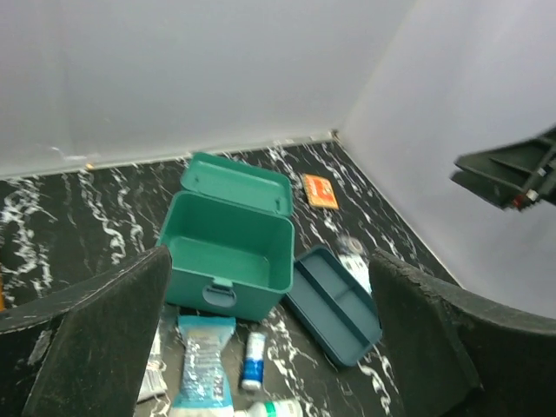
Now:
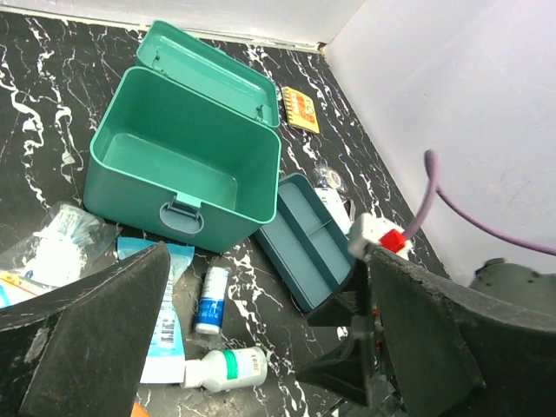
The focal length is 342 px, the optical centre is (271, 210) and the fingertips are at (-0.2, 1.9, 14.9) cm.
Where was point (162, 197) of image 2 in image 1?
[204, 282]
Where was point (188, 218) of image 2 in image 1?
[224, 295]
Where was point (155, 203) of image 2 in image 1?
[199, 287]
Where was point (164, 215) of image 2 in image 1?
[207, 295]
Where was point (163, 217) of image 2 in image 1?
[206, 297]
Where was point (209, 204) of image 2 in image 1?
[238, 283]
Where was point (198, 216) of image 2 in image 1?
[231, 293]
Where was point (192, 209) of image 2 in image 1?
[226, 288]
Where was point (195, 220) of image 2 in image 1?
[230, 296]
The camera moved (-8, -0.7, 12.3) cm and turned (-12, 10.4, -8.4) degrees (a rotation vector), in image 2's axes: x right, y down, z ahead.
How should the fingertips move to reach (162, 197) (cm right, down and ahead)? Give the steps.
Match in image 1: (204, 282)
Lens distortion: small
Corrected for the turn = (204, 282) rotated by (12, -10.4, 8.4) degrees = (133, 196)
Parallax in x = 133 - 162 = -29 px
Pixels from centre = 133 - 271 = -138 px
Depth = (focal length * move right - pixels from centre * move ahead) / parallax = (342 * (-8) - (-138) * 12.3) / (-29) = (-2736 - (-1697.4)) / (-29) = -1038.6 / (-29) = 35.8 cm
Right of the camera = (x - centre x) * depth / focal length = (162 - 271) * 35.8 / 342 = -11.4 cm
Down from the camera = (y - centre y) * depth / focal length = (197 - 210) * 35.8 / 342 = -1.4 cm
From the fingertips = (right, down, depth) - fingertips = (-11.4, -1.4, 35.8) - (-0.2, 1.9, 14.9) = (-11.2, -3.3, 20.9) cm
Would closing now pinch that exact spot? no
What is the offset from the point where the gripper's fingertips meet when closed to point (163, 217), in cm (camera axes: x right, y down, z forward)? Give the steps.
Match in image 1: (206, 297)
Lens distortion: small
Corrected for the turn = (206, 297) rotated by (12, -10.4, 8.4) degrees = (134, 211)
Parallax in x = 134 - 163 = -29 px
Pixels from centre = 134 - 271 = -137 px
Depth = (focal length * move right - pixels from centre * move ahead) / parallax = (342 * (-8) - (-137) * 12.3) / (-29) = (-2736 - (-1685.1)) / (-29) = -1050.9 / (-29) = 36.2 cm
Right of the camera = (x - centre x) * depth / focal length = (163 - 271) * 36.2 / 342 = -11.4 cm
Down from the camera = (y - centre y) * depth / focal length = (217 - 210) * 36.2 / 342 = 0.7 cm
From the fingertips = (right, down, depth) - fingertips = (-11.4, 0.7, 36.2) - (-0.2, 1.9, 14.9) = (-11.2, -1.2, 21.3) cm
Would closing now pinch that exact spot? no
